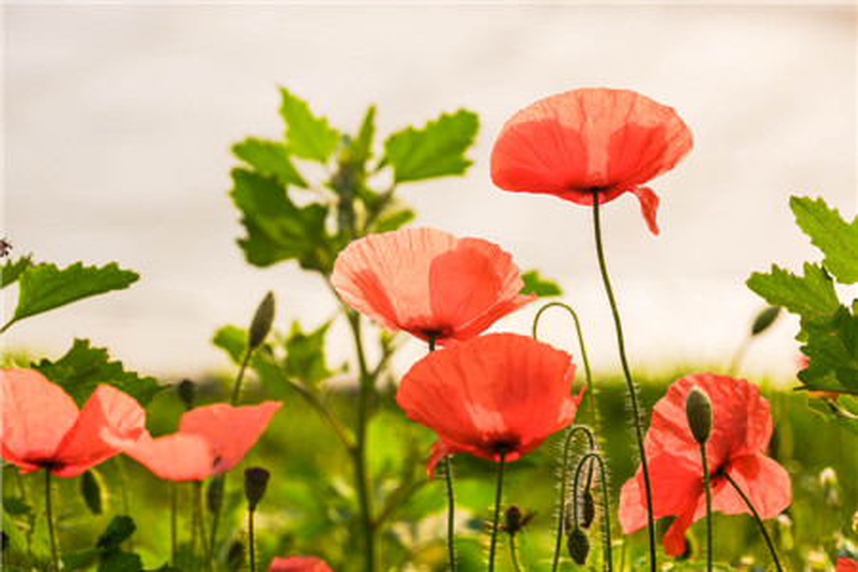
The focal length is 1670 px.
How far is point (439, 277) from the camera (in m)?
0.566
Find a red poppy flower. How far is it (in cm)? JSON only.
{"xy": [592, 147], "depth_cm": 57.7}
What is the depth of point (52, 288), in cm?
63.9
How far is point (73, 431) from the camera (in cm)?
55.2
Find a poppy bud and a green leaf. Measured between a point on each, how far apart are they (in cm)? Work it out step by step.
Poppy bud: pixel (698, 414), depth ≈ 53.7 cm
Green leaf: pixel (96, 374), depth ≈ 63.7 cm
Difference across the image ≈ 21.4 cm
Depth difference = 63.7 − 53.7 = 10.0 cm
Total distance = √(difference across the image² + depth difference²) = √(21.4² + 10.0²) = 23.6 cm
